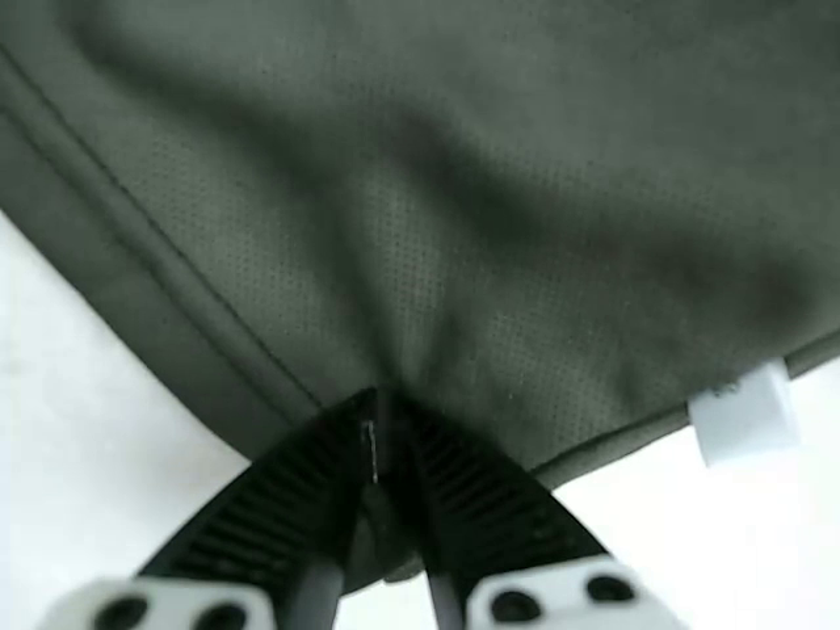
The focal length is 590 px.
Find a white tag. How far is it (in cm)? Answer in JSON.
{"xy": [740, 412], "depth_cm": 11.3}
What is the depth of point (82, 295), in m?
0.12
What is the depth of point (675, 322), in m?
0.11
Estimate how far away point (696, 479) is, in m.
0.12
